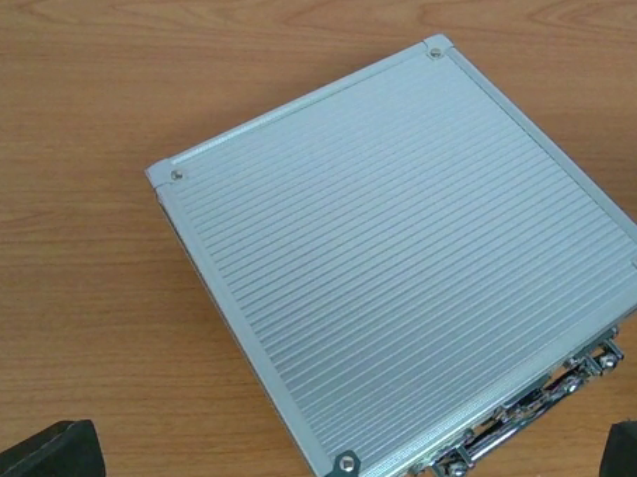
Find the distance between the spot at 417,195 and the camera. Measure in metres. 0.290
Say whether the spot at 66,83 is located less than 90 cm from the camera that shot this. yep
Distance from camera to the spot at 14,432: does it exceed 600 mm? nope
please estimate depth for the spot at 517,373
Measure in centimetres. 24.1
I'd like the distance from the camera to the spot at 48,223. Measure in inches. 14.3
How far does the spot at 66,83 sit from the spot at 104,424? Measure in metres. 0.246
